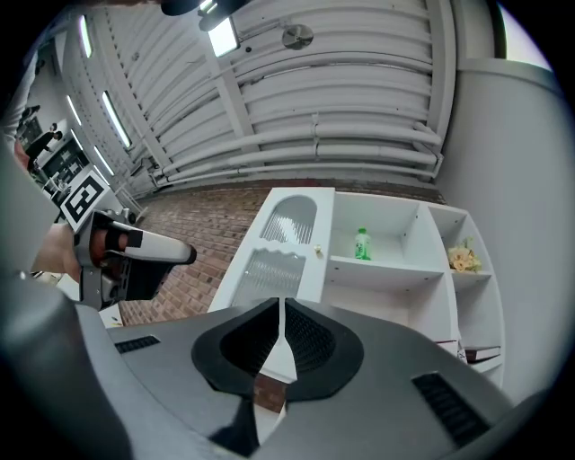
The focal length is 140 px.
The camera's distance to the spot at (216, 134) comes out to 144.6 cm.
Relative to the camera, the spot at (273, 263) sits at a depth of 40.6 cm.
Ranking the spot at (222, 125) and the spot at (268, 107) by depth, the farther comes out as the spot at (222, 125).
